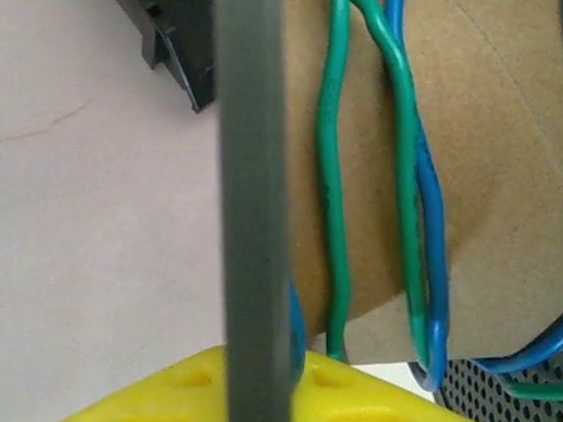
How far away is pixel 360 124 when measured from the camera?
98 millimetres

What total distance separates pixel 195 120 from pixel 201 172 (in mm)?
39

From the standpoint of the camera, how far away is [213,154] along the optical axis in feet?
1.377

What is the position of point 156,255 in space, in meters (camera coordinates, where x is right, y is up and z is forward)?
(-0.085, -0.029, 0.399)

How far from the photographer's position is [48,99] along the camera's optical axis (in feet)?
1.308

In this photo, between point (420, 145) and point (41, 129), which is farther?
point (41, 129)

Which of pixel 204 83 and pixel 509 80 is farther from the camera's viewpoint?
pixel 204 83

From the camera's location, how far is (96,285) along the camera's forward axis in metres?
0.386

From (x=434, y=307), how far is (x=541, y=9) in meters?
0.054

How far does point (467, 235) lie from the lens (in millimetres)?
102

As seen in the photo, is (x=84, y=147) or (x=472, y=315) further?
(x=84, y=147)

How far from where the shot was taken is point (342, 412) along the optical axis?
7.5 cm

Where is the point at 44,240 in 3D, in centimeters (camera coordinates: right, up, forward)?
(-15.7, -1.9, 38.3)

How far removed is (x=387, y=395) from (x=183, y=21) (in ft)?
1.302

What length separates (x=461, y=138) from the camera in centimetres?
9.8

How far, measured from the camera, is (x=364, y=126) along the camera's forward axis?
0.098m

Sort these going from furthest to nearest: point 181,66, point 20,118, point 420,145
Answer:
point 20,118, point 181,66, point 420,145

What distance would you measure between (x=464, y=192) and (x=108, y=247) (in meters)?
0.328

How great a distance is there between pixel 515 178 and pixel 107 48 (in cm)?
37.3

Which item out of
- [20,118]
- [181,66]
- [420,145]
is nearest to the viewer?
[420,145]

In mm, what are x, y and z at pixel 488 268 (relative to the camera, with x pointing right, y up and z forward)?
(36, -10, 105)

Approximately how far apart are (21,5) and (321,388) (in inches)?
16.35

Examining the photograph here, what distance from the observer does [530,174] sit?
3.91 inches
